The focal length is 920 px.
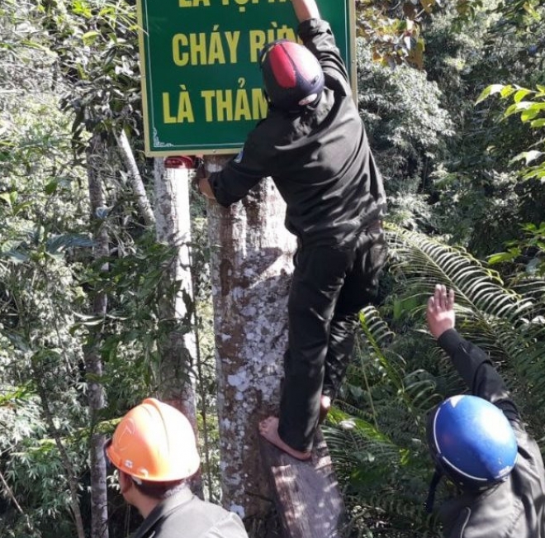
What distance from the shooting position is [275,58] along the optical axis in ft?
10.2

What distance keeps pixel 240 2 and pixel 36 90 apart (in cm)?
273

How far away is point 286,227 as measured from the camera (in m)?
3.59

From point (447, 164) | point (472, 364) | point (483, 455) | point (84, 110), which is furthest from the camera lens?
point (447, 164)

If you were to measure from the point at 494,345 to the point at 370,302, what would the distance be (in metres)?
0.92

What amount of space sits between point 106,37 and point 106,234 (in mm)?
1010

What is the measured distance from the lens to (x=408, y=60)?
6.76 m

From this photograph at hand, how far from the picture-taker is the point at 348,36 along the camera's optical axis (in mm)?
3588

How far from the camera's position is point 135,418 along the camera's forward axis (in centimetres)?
271

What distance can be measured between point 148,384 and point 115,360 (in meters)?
0.24

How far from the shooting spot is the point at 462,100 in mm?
14130

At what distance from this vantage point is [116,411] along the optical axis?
12.9 ft

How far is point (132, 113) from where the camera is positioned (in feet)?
16.2

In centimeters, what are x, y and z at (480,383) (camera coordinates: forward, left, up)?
(342, -75, -41)

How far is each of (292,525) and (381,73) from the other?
10112 millimetres

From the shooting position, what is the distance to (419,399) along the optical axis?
4.61 m

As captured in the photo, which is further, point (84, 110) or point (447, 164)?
point (447, 164)

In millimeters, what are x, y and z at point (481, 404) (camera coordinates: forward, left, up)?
(2996, -658, -424)

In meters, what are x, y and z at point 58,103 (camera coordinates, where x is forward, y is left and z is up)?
(6.13, 1.45, 1.11)

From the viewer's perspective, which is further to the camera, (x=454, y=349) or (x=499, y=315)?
(x=499, y=315)

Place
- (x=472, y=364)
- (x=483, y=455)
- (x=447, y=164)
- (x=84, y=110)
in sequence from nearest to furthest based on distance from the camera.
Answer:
(x=483, y=455) < (x=472, y=364) < (x=84, y=110) < (x=447, y=164)

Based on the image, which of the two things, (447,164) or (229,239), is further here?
(447,164)

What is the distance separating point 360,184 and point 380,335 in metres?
1.78
